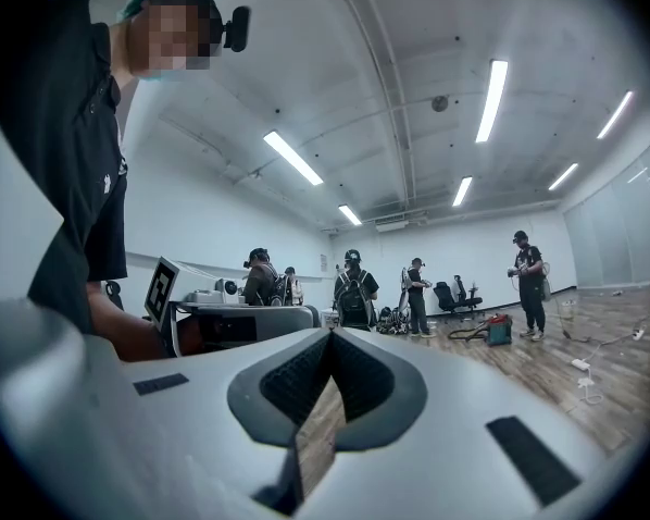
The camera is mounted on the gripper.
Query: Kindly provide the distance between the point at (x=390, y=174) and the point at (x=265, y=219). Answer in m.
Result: 3.06 meters
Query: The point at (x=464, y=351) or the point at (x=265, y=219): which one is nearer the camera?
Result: The point at (x=464, y=351)
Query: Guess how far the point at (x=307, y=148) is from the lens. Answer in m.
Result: 2.58 meters
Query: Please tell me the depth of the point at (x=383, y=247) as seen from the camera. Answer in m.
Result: 5.29 meters
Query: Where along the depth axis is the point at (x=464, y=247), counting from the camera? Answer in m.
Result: 3.91 meters
